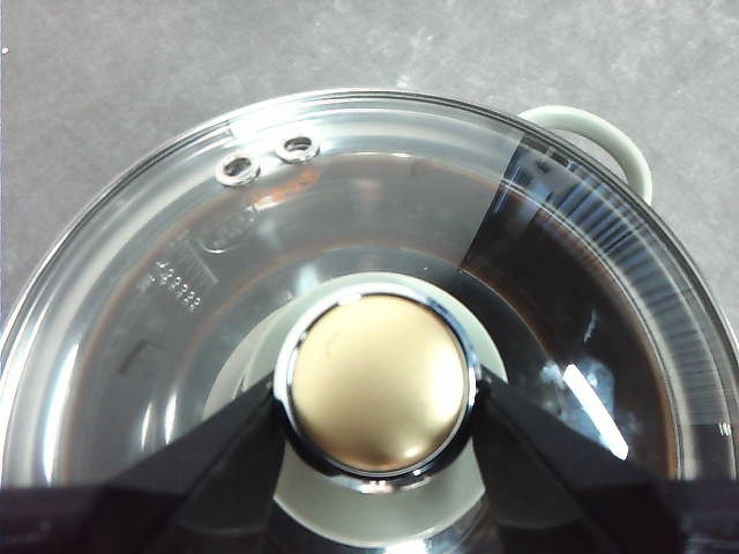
Question: How far would I have to move to get from the lid seen at [173, 290] to the surface at [719, 461] in a straight line in centimetres? Format: JSON
Answer: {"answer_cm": 19.2}

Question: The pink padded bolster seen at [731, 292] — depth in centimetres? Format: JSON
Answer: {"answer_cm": null}

Question: From the camera, how far is the surface at [247, 531] in centimetres? Format: JSON
Answer: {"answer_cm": 9.8}

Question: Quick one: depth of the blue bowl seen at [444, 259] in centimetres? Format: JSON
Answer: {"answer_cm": null}

Question: How far does the surface at [36, 446] lie from the point of view of this shot in centimetres? Format: JSON
Answer: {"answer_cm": 16.7}

